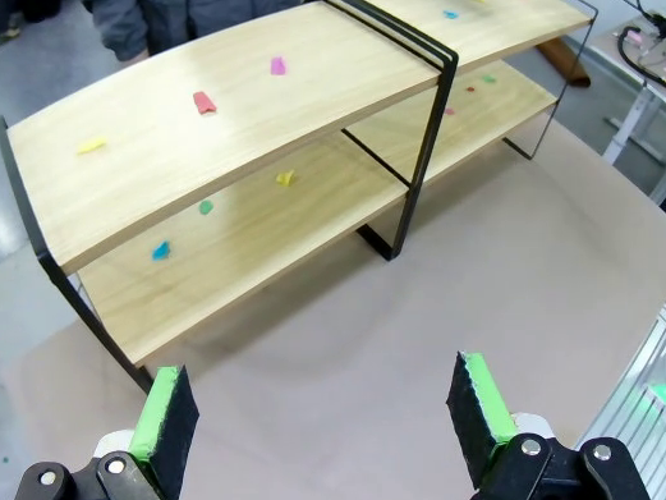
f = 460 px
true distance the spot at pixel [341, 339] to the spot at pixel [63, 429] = 411 mm
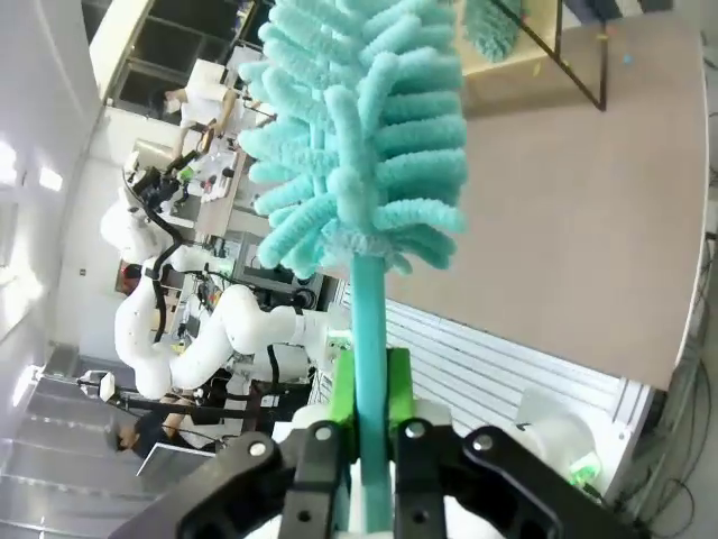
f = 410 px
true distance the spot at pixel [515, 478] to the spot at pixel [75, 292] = 6681 mm
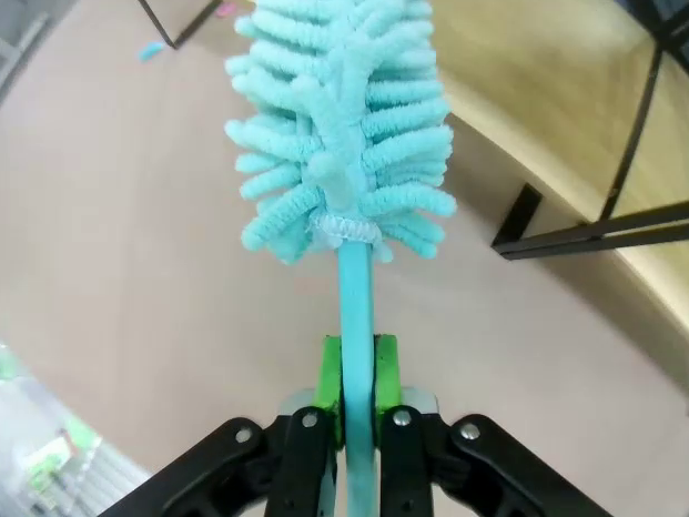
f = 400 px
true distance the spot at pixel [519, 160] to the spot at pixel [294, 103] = 155 mm
